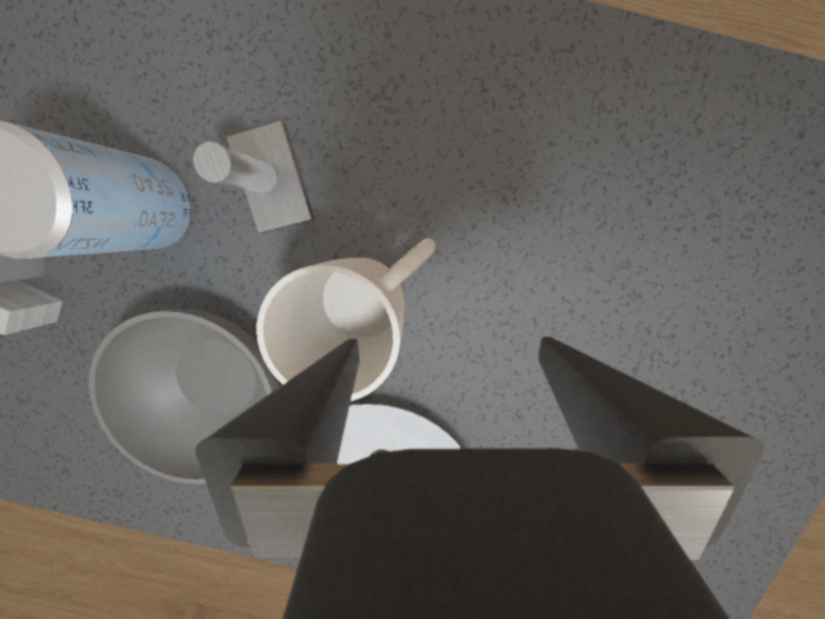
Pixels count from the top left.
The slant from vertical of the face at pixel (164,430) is 40°.
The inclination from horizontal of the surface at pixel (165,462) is 82°.
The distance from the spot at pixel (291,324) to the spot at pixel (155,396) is 18.4 cm.
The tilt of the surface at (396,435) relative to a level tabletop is 1°.
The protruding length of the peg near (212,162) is 6.7 cm.
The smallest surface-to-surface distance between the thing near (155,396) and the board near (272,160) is 7.5 cm.
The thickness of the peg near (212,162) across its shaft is 2.3 cm.
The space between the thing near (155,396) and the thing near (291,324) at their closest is 4.2 cm.
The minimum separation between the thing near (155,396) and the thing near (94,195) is 4.9 cm.
